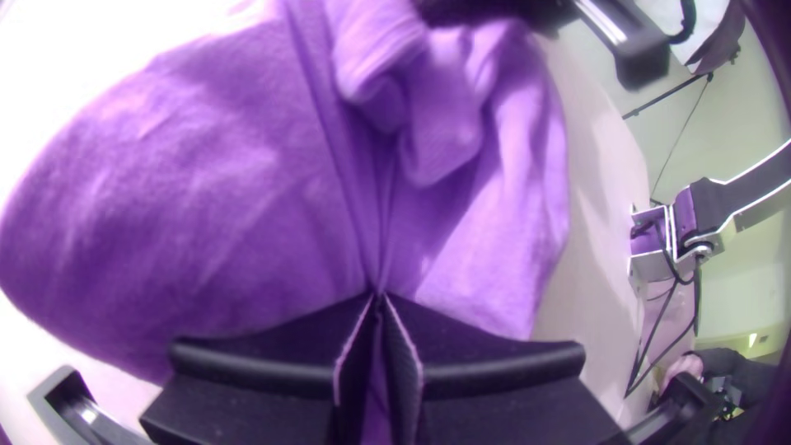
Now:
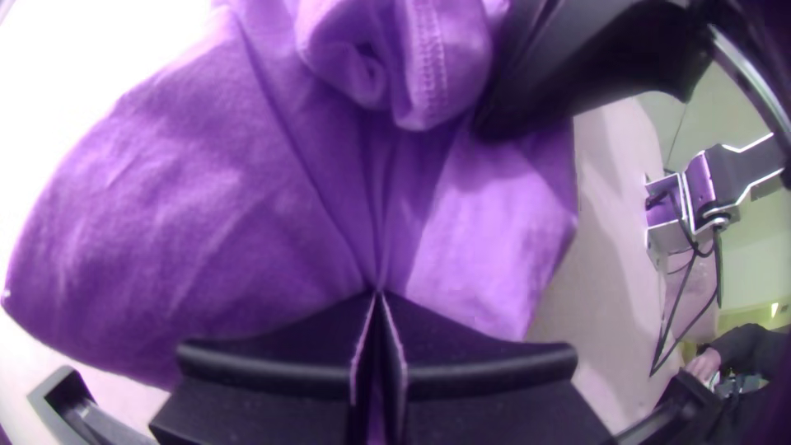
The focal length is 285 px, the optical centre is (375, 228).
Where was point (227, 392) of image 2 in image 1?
on the gripper
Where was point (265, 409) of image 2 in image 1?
on the gripper
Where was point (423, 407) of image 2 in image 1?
on the gripper
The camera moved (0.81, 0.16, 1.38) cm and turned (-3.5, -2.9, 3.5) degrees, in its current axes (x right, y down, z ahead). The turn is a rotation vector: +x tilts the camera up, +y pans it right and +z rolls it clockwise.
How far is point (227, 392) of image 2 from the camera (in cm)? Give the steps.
Same point in image 1: it moves with the camera, so can't triangulate
Depth: about 3.5 cm
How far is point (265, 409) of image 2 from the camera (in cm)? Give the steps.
Same point in image 1: it moves with the camera, so can't triangulate
Depth: about 3.4 cm
